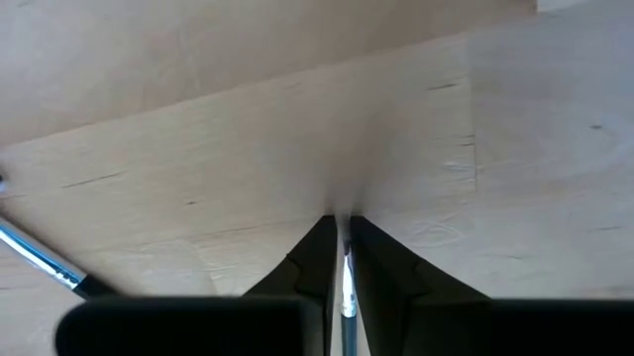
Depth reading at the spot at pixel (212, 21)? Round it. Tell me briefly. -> 8 centimetres, roughly.
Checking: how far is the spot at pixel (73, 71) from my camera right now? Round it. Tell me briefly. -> 9 centimetres.
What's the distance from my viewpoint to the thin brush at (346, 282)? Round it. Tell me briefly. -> About 11 centimetres.
